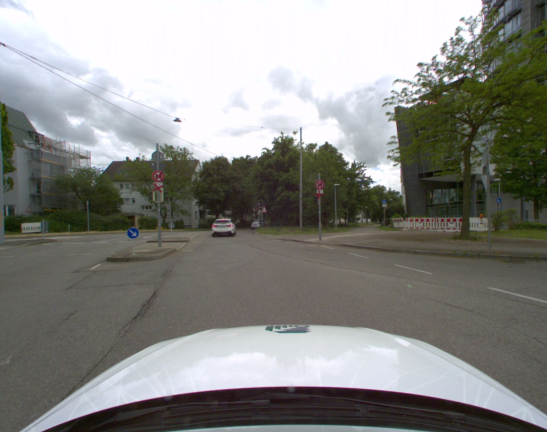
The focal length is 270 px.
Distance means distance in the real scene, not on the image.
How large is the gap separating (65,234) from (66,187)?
11.6m

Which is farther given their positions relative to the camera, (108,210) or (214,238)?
(108,210)

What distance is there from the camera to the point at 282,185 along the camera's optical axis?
32597 millimetres

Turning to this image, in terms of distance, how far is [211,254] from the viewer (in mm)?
11236

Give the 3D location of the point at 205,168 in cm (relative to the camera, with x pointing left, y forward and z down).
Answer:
(984, 4025, -679)

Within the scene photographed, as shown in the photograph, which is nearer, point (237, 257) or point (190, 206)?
point (237, 257)

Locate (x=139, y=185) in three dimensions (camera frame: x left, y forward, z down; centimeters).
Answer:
(2191, 4532, -496)

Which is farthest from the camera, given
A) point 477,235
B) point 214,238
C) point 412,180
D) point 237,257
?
point 412,180

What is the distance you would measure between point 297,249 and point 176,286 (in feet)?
24.5

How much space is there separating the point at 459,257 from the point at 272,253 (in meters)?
7.02

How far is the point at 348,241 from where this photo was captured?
48.6 ft

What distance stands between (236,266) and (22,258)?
29.3 feet

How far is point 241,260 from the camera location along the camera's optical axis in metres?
9.71

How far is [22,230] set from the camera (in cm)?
2888

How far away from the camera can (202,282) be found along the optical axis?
6463mm

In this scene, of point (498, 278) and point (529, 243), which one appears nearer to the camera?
point (498, 278)

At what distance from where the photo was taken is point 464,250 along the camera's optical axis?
33.1ft

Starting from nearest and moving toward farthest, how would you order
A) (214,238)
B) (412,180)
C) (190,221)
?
(214,238), (412,180), (190,221)

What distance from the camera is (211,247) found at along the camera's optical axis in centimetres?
1397

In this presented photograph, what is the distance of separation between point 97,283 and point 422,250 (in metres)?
11.2

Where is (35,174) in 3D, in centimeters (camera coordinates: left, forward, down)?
(2864, 3398, -488)

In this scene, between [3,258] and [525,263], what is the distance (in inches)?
744

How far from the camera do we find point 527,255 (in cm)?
900
